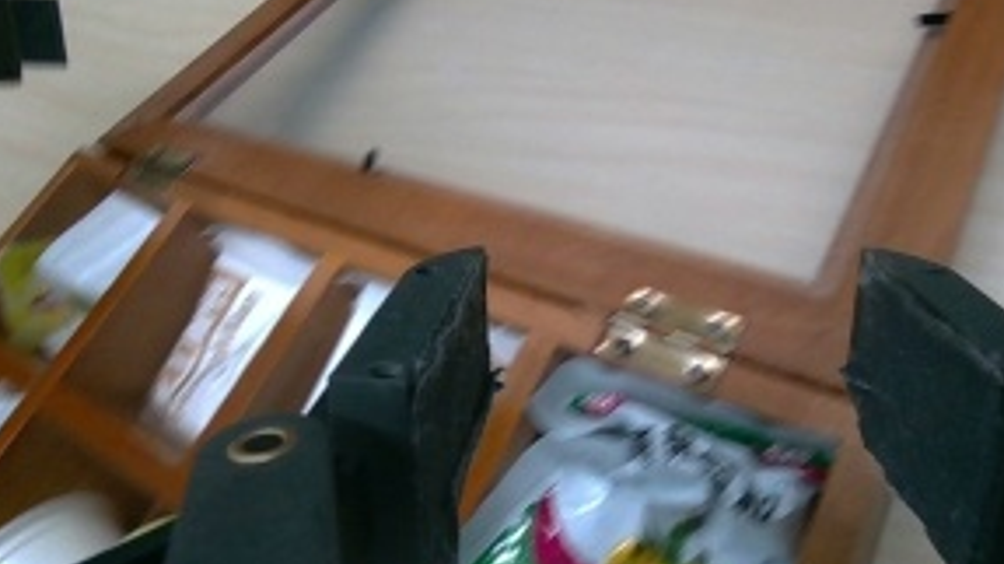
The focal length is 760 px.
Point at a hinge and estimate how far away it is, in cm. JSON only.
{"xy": [669, 338], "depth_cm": 14.4}
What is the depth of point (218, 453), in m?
0.064
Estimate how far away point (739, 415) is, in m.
0.133
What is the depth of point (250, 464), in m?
0.063
